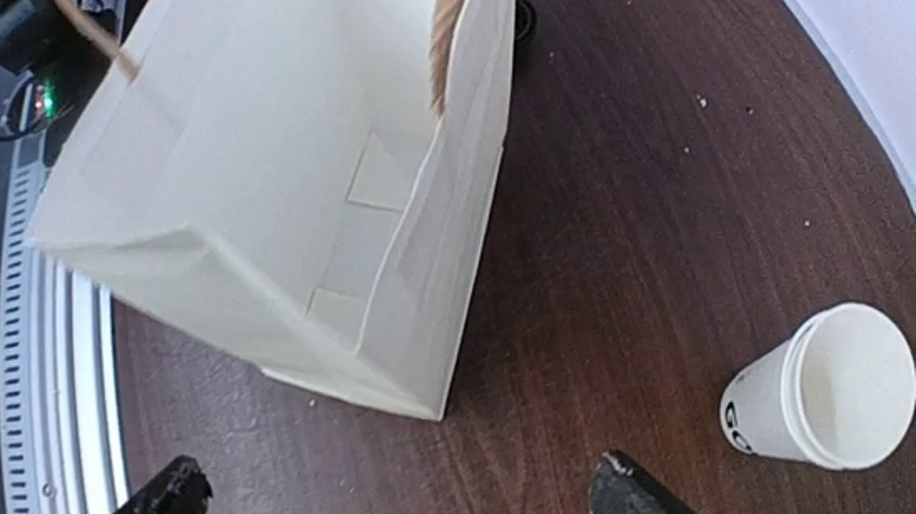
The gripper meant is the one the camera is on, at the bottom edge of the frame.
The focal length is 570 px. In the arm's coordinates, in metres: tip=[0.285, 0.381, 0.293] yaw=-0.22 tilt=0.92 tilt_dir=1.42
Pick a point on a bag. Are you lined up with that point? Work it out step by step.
Bag: pixel (321, 199)
Spot straight below the gripper: (440, 479)
Error right in the picture: about -0.069 m
Error up in the picture: about 0.177 m
Picture right, in the arm's axes = (cos(yaw), sin(yaw)) = (cos(-0.22), sin(-0.22)) = (0.976, -0.218)
Picture up, in the arm's axes = (-sin(yaw), cos(yaw)) = (0.218, 0.976)
Move = error right * picture right + error up * picture up = -0.069 * (0.976, -0.218) + 0.177 * (0.218, 0.976) = (-0.029, 0.188) m
Target = tip + move = (0.285, 0.381) + (-0.029, 0.188) = (0.256, 0.569) m
Distance to move = sqrt((-0.029)^2 + 0.188^2) = 0.190 m
Lined up (within 0.02 m)? 0.190 >= 0.02, so no
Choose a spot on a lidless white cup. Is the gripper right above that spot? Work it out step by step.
Lidless white cup: pixel (828, 401)
Spot straight below the gripper: (440, 479)
Error right in the picture: about 0.205 m
Error up in the picture: about 0.010 m
Picture right, in the arm's axes = (cos(yaw), sin(yaw)) = (cos(-0.22), sin(-0.22)) = (0.976, -0.218)
Picture up, in the arm's axes = (-sin(yaw), cos(yaw)) = (0.218, 0.976)
Move = error right * picture right + error up * picture up = 0.205 * (0.976, -0.218) + 0.010 * (0.218, 0.976) = (0.202, -0.035) m
Target = tip + move = (0.285, 0.381) + (0.202, -0.035) = (0.487, 0.346) m
Distance to move = sqrt(0.202^2 + (-0.035)^2) = 0.205 m
Lined up (within 0.02 m)? 0.205 >= 0.02, so no
